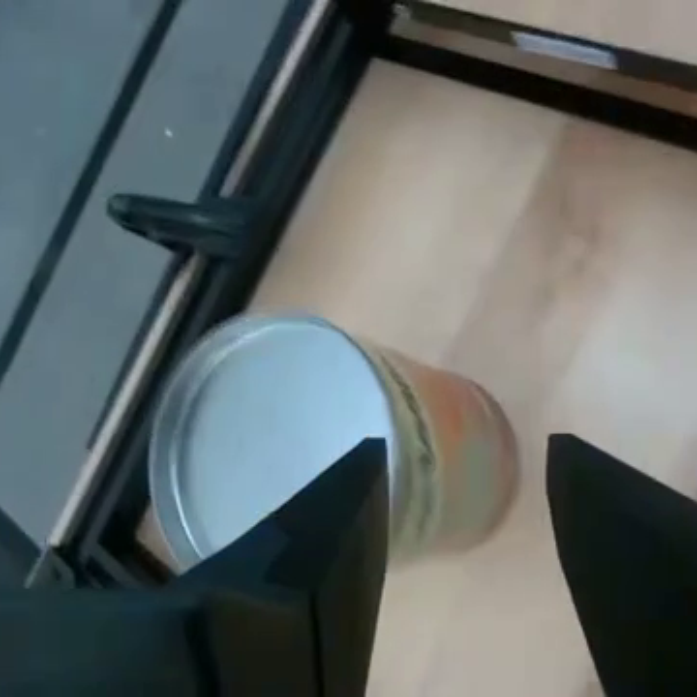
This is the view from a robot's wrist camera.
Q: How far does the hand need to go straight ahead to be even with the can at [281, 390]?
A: 5 cm
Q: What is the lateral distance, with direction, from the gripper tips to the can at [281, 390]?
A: left: 4 cm
